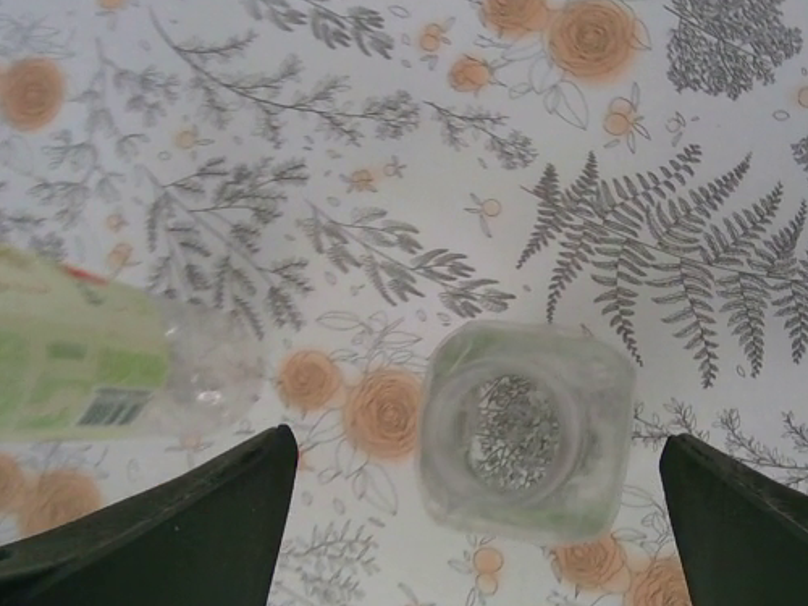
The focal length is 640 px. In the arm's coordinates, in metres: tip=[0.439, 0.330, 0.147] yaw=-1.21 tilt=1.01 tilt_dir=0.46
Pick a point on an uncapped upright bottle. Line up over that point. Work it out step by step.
Uncapped upright bottle: at (526, 429)
Where the gripper would land: (530, 448)
Offset right in the image ≈ -0.002 m
Offset up in the image ≈ 0.008 m
Image right, in the arm's axes = (cos(yaw), sin(yaw)) = (cos(-1.21), sin(-1.21)) = (0.353, -0.936)
Image up, in the arm's axes = (-sin(yaw), cos(yaw)) = (0.936, 0.353)
Move = offset right * image right + offset up * image up = -0.002 * (0.353, -0.936) + 0.008 * (0.936, 0.353) = (0.007, 0.005) m
Target = tip + move = (0.439, 0.330) + (0.007, 0.005) = (0.446, 0.335) m
Distance to move = sqrt(0.007^2 + 0.005^2) = 0.009 m
Lined up before the move (within 0.02 m)? 0.009 < 0.02, so yes
